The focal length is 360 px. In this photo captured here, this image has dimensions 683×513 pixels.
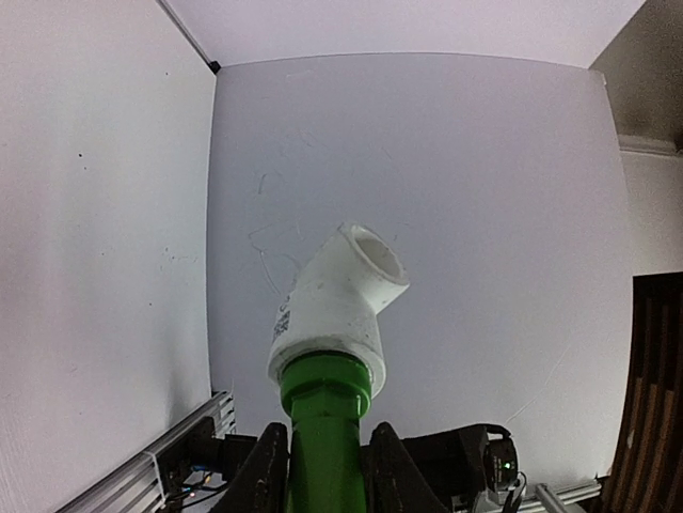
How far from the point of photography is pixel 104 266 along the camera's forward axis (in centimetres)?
39.2

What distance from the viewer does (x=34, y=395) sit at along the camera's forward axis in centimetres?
25.5

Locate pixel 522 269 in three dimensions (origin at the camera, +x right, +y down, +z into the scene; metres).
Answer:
(0.390, 0.041, 0.677)

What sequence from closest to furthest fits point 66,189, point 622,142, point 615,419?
point 66,189 < point 615,419 < point 622,142

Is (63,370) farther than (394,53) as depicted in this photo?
No

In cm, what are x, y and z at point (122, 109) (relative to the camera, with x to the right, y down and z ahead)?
(-28.9, -19.3, 41.7)

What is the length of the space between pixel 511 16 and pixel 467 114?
0.240m

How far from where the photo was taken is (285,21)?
62.5 cm

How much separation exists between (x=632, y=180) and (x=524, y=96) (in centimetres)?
95.0

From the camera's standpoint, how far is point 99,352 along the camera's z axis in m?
0.369

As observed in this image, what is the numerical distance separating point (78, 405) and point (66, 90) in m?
0.356

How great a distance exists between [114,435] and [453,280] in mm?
638

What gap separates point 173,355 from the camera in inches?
21.67

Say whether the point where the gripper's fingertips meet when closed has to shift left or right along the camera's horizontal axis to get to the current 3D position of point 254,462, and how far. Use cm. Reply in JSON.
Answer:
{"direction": "left", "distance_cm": 1.8}

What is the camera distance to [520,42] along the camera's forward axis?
645 millimetres

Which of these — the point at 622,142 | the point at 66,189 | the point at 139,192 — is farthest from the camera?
the point at 622,142

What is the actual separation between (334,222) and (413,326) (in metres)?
0.258

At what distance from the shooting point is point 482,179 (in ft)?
2.298

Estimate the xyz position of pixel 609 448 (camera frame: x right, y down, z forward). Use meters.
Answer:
(0.680, 0.485, 0.616)

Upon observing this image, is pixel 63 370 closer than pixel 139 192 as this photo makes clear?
Yes

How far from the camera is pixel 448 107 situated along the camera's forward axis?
718 millimetres

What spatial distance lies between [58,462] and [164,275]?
0.337 meters

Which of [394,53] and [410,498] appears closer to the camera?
[410,498]

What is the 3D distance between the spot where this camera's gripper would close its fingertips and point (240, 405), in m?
0.706

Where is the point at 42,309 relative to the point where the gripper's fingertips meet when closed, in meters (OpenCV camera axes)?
(-0.294, 0.008, 0.190)

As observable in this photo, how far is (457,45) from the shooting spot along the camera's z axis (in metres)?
0.693

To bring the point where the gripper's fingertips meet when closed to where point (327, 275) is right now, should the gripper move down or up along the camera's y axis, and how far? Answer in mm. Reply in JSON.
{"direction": "up", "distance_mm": 43}
